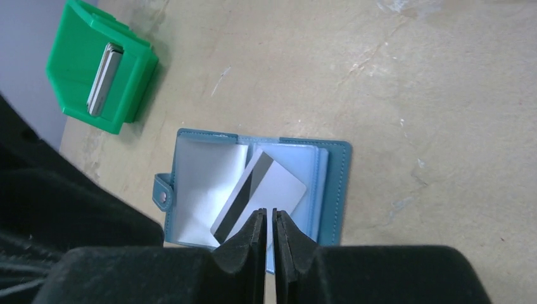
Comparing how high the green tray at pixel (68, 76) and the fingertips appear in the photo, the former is higher.
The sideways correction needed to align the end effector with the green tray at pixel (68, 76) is 31 cm to the left.
